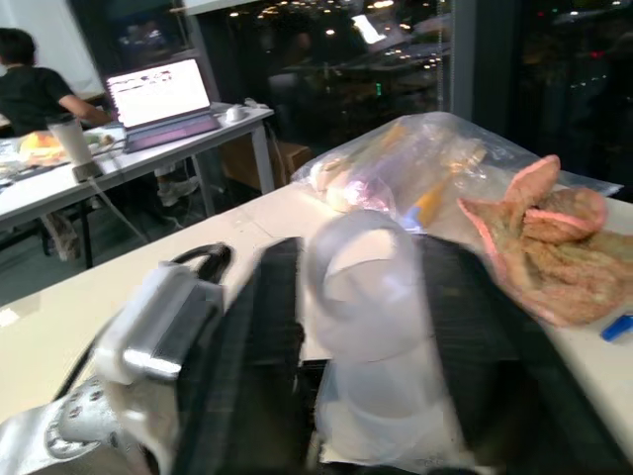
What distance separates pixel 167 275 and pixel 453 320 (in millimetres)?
100

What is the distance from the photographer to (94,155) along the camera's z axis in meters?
1.29

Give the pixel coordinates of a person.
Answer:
(30,89)

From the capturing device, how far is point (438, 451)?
0.09m

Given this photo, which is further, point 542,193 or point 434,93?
point 434,93

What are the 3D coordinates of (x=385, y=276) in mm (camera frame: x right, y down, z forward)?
(17, 10, 94)

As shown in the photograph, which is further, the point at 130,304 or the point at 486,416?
the point at 130,304

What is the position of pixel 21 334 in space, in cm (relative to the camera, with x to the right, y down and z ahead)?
(-37.8, 12.9, 49.5)

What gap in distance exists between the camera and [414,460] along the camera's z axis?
9.3 cm

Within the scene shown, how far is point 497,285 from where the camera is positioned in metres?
0.08

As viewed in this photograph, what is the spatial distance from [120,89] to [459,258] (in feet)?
5.08

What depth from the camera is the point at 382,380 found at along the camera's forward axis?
9.4 centimetres

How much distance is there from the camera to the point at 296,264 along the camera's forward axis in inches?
3.14

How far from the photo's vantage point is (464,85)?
971 mm

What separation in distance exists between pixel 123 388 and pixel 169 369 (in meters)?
0.02

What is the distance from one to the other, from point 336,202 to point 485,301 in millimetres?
526

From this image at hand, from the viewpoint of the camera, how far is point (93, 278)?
0.58 m

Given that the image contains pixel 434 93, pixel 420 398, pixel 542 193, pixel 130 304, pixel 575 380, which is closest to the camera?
pixel 575 380
